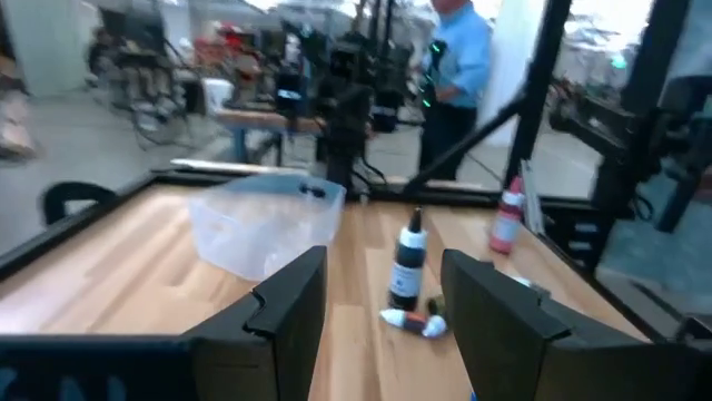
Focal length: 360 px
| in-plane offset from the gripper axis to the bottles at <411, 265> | 2 inches right; 6 inches down |
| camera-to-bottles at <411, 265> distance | 15 inches |
